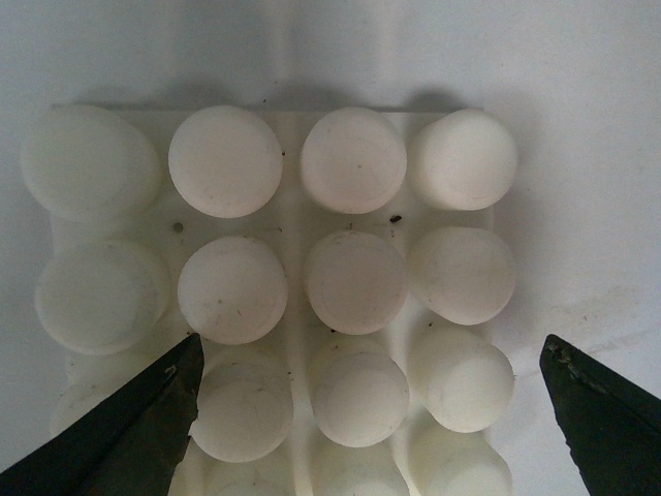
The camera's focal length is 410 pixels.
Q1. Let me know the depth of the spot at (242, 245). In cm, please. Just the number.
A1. 9.7

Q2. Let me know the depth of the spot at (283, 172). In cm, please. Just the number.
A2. 11.3

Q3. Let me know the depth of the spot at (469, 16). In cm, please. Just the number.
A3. 12.3

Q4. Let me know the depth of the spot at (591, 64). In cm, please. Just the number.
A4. 13.2

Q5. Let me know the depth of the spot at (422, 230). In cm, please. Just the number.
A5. 12.1

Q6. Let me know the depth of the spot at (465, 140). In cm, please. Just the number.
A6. 10.4

